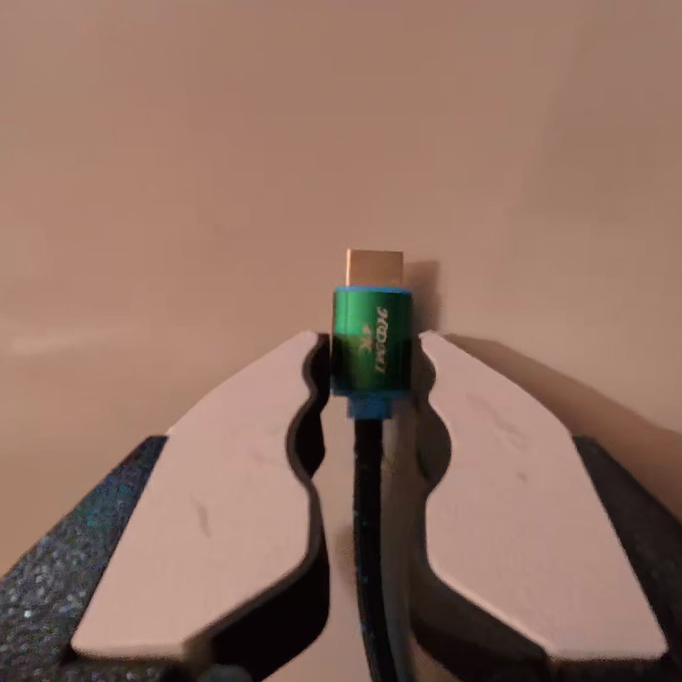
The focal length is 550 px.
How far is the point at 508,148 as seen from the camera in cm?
14.2

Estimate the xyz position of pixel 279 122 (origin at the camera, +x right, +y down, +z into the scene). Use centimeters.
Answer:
(-1.8, -6.9, 18.6)

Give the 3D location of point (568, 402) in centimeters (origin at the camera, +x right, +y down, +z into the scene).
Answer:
(5.4, 1.5, 12.4)

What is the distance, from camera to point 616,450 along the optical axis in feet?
0.384

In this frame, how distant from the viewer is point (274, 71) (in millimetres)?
190

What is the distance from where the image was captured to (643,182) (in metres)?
0.123

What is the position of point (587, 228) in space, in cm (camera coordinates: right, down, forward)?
(5.9, -2.6, 12.8)

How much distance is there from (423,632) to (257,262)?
13.3 cm

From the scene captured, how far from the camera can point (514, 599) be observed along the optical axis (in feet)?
0.209

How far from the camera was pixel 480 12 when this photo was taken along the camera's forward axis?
152 mm

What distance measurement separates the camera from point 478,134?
0.147m

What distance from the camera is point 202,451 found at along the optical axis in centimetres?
9.0

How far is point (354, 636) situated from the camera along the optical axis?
0.144 m
